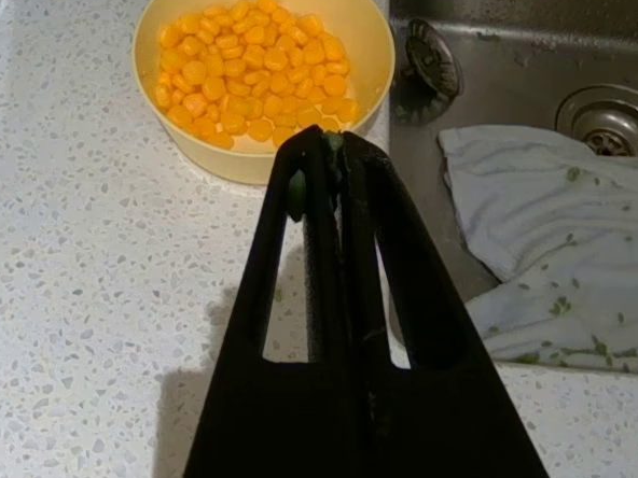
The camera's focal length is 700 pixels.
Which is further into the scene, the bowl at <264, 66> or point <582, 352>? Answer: point <582, 352>
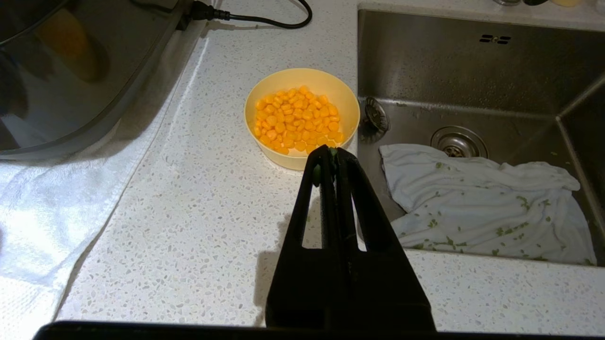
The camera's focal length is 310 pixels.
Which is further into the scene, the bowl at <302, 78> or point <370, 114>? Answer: point <370, 114>
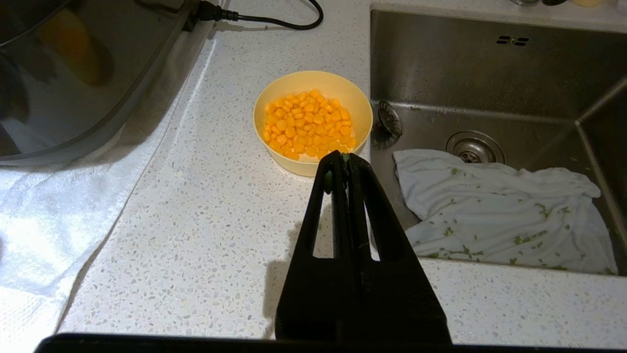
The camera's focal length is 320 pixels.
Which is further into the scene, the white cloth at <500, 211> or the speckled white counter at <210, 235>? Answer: white cloth
